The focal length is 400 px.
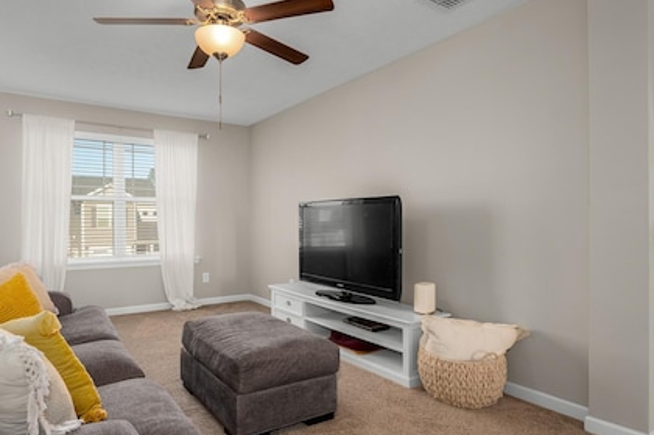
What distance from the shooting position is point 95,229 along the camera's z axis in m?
4.38

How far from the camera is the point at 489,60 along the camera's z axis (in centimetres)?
288

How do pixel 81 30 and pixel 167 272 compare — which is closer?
pixel 81 30

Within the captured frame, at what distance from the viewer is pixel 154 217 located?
4798 mm

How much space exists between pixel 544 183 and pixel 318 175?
2201mm

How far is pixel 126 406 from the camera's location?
140cm

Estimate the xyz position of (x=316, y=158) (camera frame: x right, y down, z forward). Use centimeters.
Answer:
(-15, -63, 433)

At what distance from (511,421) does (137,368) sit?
206cm

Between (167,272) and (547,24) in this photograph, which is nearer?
(547,24)

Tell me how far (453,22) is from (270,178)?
282 centimetres

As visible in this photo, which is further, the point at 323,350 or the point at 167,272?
the point at 167,272

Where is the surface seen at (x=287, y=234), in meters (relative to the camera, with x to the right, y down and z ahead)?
(-0.51, 0.21, 4.76)

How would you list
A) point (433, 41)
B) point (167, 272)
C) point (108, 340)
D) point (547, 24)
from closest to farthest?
point (108, 340), point (547, 24), point (433, 41), point (167, 272)

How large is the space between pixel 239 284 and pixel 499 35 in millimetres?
4053

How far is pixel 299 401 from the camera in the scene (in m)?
2.10

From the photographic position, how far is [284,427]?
2115 mm

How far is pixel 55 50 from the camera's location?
9.55ft

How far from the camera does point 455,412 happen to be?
2.45m

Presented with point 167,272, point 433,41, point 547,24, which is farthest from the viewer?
point 167,272

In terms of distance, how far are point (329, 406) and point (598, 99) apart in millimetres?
2173

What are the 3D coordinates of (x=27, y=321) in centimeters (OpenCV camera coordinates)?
(-102, 35, 122)

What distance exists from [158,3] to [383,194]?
2223 mm

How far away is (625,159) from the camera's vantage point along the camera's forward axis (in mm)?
2238
